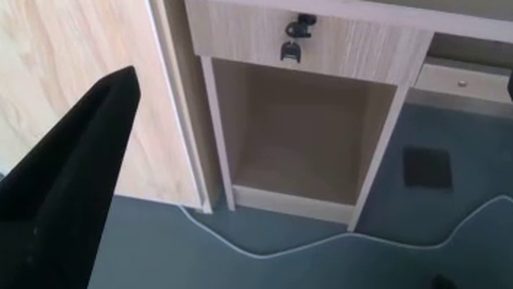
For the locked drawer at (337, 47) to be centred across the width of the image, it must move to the left.
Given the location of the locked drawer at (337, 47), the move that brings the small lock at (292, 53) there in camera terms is 56 millimetres to the right, 8 millimetres up and 10 millimetres forward.
